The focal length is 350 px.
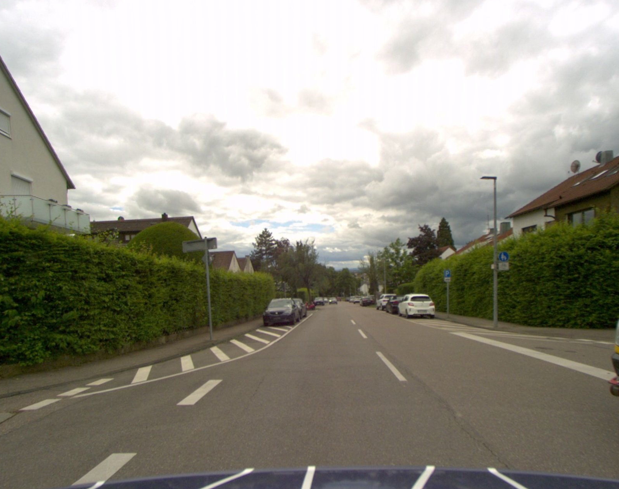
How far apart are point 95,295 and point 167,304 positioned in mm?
3555

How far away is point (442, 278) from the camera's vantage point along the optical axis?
24859 mm

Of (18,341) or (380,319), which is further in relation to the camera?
(380,319)

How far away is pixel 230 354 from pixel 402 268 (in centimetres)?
4869

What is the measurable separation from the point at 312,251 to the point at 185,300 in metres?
35.8

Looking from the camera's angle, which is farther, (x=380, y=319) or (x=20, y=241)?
(x=380, y=319)

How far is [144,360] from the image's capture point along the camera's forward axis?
362 inches

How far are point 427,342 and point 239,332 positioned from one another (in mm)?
8752

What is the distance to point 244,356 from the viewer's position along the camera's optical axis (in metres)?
9.63

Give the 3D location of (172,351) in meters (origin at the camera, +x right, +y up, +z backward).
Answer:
(-4.30, -3.37, -10.76)

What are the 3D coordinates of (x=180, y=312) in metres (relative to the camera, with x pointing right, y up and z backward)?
(-4.67, -2.50, -12.67)

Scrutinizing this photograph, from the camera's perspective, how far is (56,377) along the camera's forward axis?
728cm

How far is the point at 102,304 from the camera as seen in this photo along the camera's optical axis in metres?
8.48

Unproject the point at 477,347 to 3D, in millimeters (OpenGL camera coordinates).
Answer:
(4933, -3018, -9948)

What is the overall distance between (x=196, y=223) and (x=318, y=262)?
16.3 meters

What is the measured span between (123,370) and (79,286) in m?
2.18

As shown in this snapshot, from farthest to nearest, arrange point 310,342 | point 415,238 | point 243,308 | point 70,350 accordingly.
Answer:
point 415,238 → point 243,308 → point 310,342 → point 70,350

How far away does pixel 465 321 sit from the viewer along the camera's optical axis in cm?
1876

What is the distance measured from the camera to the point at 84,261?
8.21 m

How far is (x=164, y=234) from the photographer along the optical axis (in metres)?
15.2

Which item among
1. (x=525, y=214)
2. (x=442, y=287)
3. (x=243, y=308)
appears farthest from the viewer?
(x=525, y=214)

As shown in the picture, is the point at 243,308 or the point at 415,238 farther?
the point at 415,238

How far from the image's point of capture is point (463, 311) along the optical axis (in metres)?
21.3
